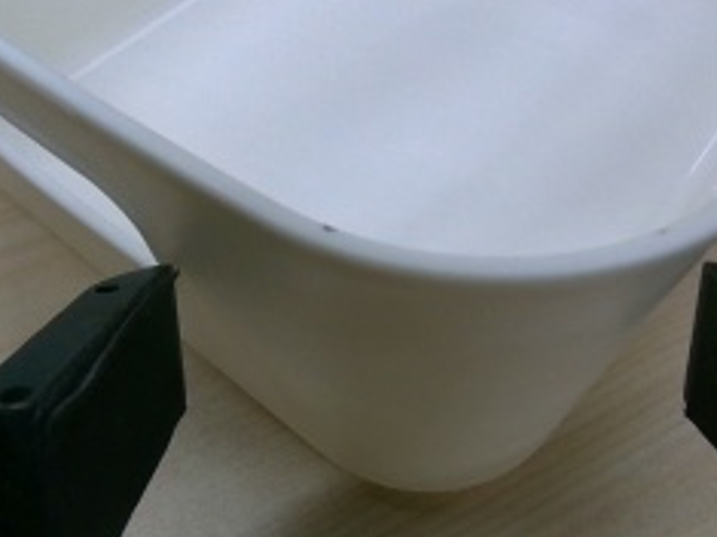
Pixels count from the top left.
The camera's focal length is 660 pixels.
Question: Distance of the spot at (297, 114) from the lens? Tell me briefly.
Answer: Roughly 0.203m.

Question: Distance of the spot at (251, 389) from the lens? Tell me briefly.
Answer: Roughly 0.146m.

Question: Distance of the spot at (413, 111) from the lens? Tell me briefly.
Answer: Roughly 0.203m.

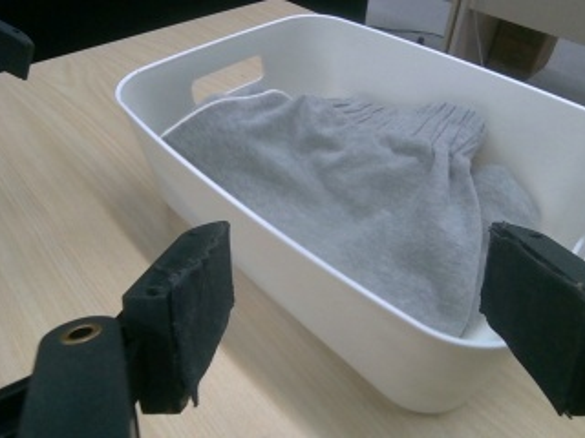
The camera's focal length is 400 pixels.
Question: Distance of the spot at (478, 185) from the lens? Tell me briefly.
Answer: Roughly 0.269m.

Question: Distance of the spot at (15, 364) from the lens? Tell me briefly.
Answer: Roughly 0.232m.

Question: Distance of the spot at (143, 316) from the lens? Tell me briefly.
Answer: Roughly 0.067m.

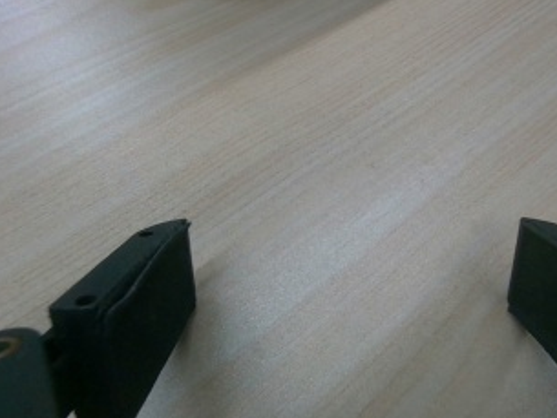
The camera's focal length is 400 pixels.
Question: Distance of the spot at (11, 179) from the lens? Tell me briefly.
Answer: Roughly 0.129m.

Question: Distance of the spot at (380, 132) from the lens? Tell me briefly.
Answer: Roughly 0.127m.

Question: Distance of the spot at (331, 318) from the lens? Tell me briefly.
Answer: Roughly 0.099m.

